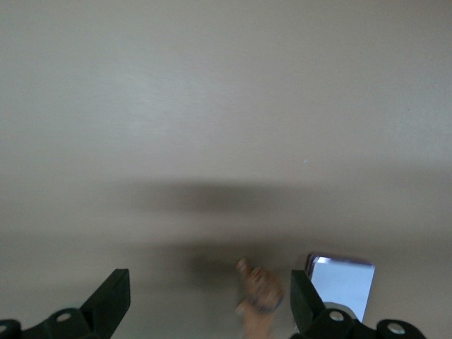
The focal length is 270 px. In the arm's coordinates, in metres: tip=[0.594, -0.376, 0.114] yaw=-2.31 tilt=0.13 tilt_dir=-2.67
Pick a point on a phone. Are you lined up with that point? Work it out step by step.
Phone: at (341, 279)
Going straight down, the gripper lands at: (204, 217)
Error right in the picture ≈ 0.147 m
Error up in the picture ≈ -0.074 m
Picture right, in the arm's axes = (cos(yaw), sin(yaw)) = (cos(-2.31), sin(-2.31)) = (-0.674, -0.739)
Picture up, in the arm's axes = (-sin(yaw), cos(yaw)) = (0.739, -0.674)
Move = error right × picture right + error up × picture up = 0.147 × (-0.674, -0.739) + (-0.074) × (0.739, -0.674) = (-0.154, -0.059) m
Target = tip + move = (0.594, -0.376) + (-0.154, -0.059) = (0.440, -0.435) m
Length of the move = √((-0.154)² + (-0.059)²) = 0.165 m
Lined up (within 0.02 m)? 0.165 ≥ 0.02, so no
